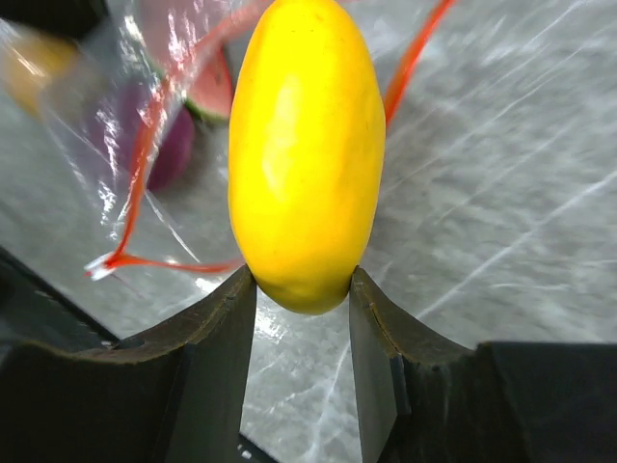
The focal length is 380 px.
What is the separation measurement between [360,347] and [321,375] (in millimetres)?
153

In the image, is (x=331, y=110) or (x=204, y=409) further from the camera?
(x=331, y=110)

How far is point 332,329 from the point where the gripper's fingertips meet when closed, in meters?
0.11

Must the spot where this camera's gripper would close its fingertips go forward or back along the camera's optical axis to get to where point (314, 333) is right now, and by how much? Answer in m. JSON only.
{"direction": "forward", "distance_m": 0.102}

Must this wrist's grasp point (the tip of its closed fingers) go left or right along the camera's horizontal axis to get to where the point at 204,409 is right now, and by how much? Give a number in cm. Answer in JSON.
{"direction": "left", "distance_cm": 1.8}

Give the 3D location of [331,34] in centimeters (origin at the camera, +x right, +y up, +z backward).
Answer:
(0.5, 5.8, -11.3)

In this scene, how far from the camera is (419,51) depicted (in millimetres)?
268

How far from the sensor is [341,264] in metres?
0.13

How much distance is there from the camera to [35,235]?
0.29m

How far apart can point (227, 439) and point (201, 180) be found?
209mm

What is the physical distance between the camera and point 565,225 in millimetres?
240

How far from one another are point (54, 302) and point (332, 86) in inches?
10.84

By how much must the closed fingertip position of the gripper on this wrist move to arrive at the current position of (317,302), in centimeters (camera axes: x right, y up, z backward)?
(0.6, -0.8, 1.2)

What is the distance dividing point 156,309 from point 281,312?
9.0 cm

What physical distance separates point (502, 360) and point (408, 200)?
22.9cm

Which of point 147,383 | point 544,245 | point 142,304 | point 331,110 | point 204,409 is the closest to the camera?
point 147,383

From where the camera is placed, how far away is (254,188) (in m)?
0.12

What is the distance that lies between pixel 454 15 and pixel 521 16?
4.5 centimetres

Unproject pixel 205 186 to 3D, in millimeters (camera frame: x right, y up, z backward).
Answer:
(-80, 31, -275)

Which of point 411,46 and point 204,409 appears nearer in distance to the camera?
point 204,409

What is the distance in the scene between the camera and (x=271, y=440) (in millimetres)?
245

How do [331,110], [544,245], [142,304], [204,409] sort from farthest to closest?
[142,304], [544,245], [331,110], [204,409]

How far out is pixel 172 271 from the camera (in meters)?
0.27

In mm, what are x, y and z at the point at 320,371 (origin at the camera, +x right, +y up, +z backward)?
(3, -93, -247)

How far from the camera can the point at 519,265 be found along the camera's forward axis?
0.24 m

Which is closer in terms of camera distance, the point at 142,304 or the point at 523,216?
the point at 523,216

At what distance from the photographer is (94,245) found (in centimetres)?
28.0
